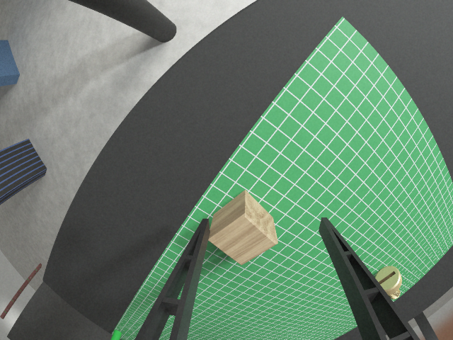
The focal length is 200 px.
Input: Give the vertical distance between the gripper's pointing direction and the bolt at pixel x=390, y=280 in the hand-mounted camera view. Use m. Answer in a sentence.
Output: I'd say 0.094 metres down.
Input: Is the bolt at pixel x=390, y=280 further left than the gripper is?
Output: No
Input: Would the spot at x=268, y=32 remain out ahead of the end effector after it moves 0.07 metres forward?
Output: No
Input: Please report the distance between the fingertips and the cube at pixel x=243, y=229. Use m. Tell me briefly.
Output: Something like 0.012 metres.
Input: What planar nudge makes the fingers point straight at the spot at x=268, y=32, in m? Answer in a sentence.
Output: Move 0.002 metres to the right and 0.104 metres up to align with the spot at x=268, y=32.
